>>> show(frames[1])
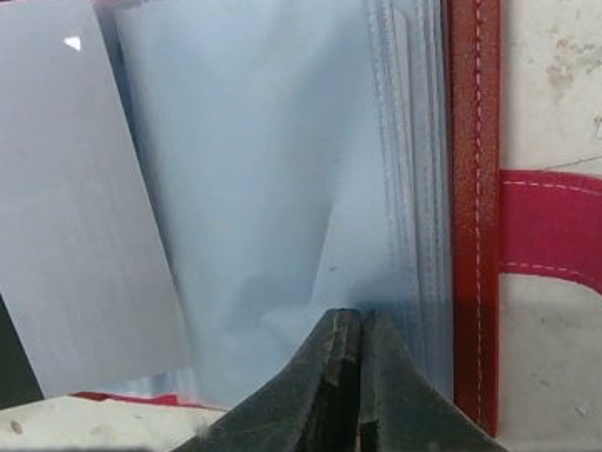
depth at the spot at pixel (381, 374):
10.4 cm
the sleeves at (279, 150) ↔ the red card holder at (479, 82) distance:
4.1 cm
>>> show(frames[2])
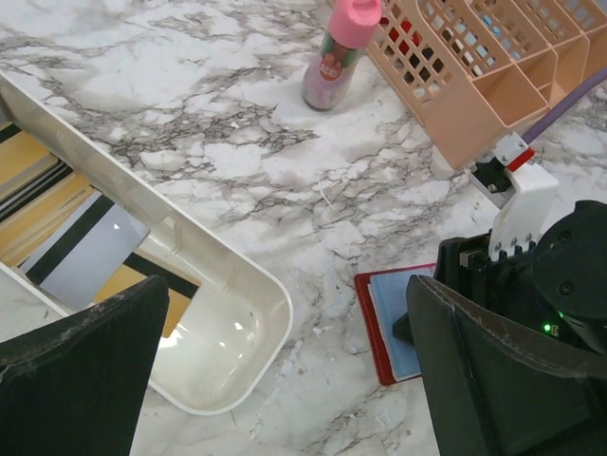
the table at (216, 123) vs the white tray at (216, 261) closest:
the white tray
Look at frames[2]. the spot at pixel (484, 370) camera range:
8.7 cm
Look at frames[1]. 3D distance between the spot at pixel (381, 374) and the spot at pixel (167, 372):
8.6 cm
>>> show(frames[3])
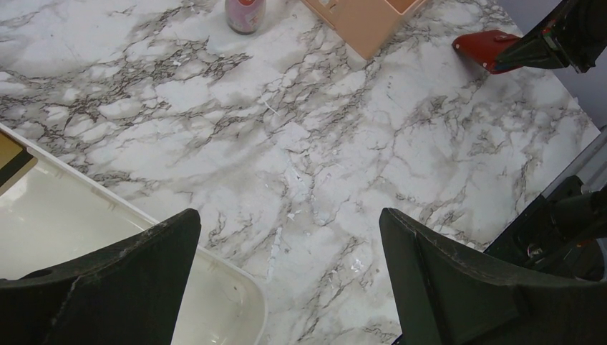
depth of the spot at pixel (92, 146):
30.5 cm
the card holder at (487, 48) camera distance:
47.4 cm
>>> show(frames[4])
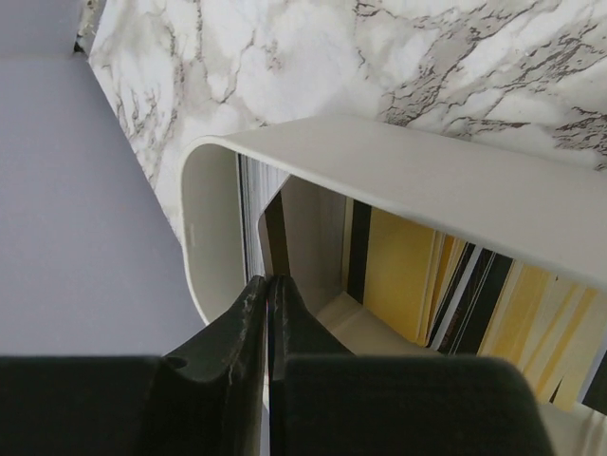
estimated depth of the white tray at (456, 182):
12.1 cm
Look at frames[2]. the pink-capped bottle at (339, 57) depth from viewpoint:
39.6 cm
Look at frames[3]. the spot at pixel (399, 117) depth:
44.2 cm
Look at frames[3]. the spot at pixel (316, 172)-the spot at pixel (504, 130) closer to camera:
the spot at pixel (316, 172)
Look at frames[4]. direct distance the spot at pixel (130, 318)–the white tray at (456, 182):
32.7 cm
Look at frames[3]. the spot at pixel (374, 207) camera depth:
38.2 cm
